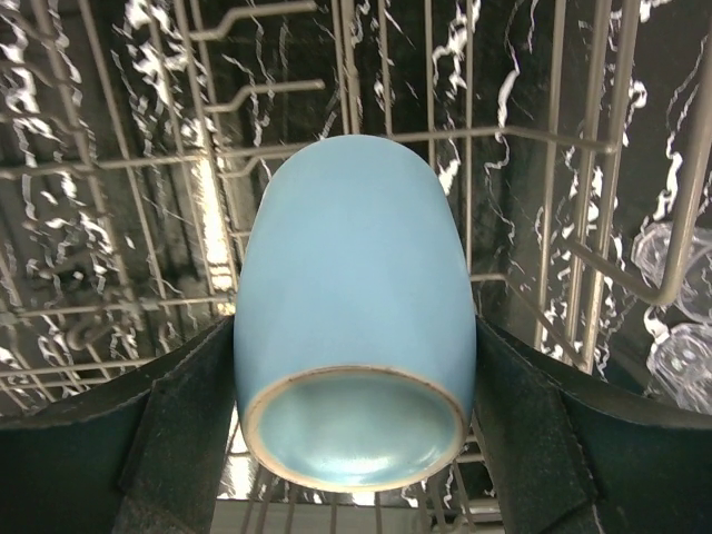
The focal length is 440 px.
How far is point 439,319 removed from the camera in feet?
0.371

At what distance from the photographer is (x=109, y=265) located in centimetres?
37.0

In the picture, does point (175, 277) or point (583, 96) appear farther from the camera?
point (175, 277)

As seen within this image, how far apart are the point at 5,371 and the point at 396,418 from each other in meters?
0.459

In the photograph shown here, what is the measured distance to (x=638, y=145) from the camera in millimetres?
332

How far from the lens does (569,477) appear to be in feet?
0.267

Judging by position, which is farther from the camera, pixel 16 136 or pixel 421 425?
pixel 16 136

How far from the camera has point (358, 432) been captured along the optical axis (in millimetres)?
121

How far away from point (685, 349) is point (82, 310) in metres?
0.551

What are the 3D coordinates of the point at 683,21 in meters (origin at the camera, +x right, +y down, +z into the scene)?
(0.225, -0.174, 0.301)

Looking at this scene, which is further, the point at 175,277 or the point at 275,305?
the point at 175,277

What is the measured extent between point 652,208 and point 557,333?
12.9cm

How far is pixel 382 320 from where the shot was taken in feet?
0.345

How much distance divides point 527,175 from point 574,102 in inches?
2.37

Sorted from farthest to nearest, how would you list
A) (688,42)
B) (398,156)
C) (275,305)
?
(688,42) → (398,156) → (275,305)

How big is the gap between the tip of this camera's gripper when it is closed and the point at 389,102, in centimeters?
22.5

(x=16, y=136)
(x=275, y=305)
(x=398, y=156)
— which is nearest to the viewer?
(x=275, y=305)

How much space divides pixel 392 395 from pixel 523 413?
0.105 ft

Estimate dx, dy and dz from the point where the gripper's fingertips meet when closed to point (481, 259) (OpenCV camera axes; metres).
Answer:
(0.104, -0.030, 0.219)

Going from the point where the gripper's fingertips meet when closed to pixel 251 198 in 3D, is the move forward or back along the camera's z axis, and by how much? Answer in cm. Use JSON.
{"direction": "forward", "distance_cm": 19.8}

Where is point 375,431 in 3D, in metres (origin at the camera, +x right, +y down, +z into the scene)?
(0.004, 0.044, 0.121)

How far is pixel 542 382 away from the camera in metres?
0.093

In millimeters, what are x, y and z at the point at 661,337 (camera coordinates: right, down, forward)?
(276, 60, 395)

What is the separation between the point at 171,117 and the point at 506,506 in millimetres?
330

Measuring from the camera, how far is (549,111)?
32.4 cm

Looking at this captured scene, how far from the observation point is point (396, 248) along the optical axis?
11.9 centimetres

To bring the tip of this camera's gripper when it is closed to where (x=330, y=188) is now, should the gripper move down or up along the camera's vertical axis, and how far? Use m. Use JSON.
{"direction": "up", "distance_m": 0.045}
